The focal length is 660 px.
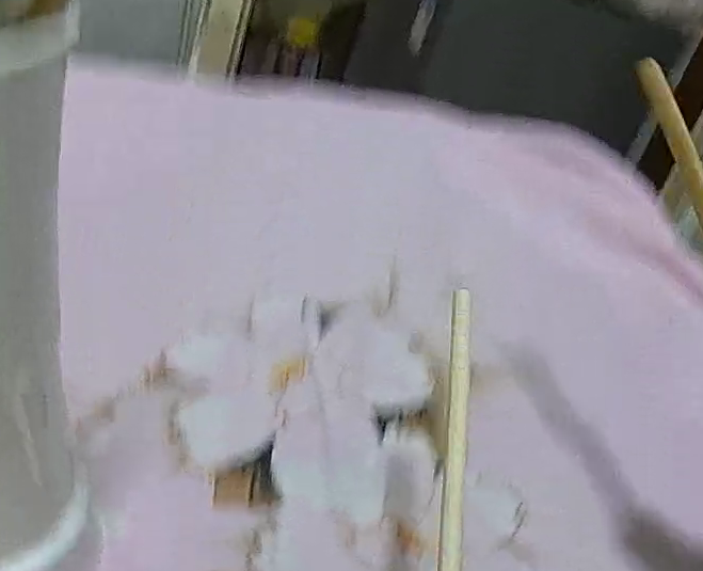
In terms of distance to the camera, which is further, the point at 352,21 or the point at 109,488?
the point at 352,21

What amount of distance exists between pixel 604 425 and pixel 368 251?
0.14 meters

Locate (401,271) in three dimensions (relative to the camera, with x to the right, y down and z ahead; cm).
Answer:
(2.4, -0.7, 32.1)

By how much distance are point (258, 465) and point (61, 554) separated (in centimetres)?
7.5

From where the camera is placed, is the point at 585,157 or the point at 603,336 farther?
the point at 585,157

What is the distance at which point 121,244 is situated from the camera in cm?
28.6

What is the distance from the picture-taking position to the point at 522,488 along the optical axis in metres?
0.22

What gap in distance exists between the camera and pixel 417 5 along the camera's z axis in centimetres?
121.0

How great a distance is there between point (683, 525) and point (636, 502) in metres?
0.02

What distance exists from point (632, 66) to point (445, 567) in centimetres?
128.7

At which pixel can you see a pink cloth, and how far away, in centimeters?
(243, 224), 32.0 centimeters

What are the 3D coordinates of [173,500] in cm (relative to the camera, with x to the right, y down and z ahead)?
(-5.5, 6.2, 18.4)

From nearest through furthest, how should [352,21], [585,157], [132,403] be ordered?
[132,403] < [585,157] < [352,21]

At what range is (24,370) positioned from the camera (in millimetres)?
114

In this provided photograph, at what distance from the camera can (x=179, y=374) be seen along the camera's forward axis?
0.23 meters

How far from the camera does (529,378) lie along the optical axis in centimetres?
27.9

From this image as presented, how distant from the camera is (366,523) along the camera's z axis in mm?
192

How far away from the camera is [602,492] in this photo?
9.08 inches

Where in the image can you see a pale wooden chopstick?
[453, 459]
